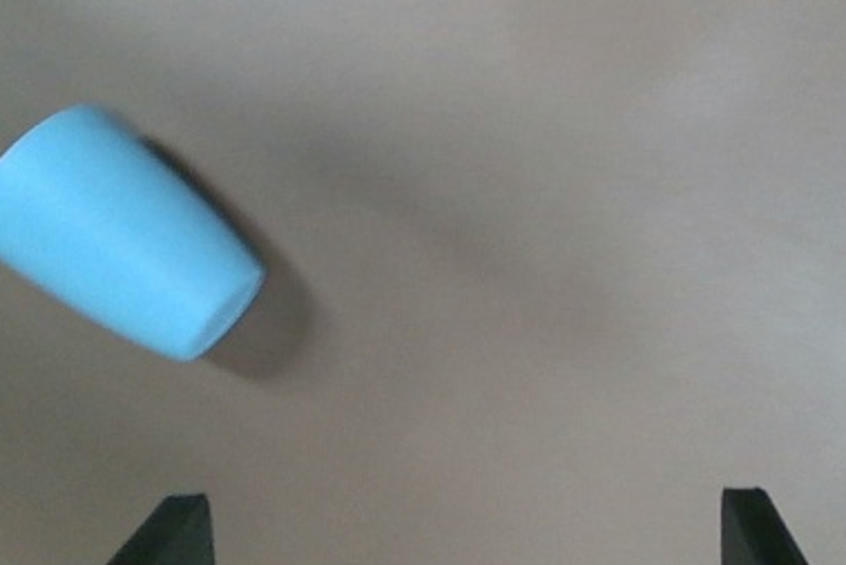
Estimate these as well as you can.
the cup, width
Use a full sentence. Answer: The breadth of the cup is about 2.9 in.
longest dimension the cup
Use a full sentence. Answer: Judging from the image, the cup is about 4.7 in long.
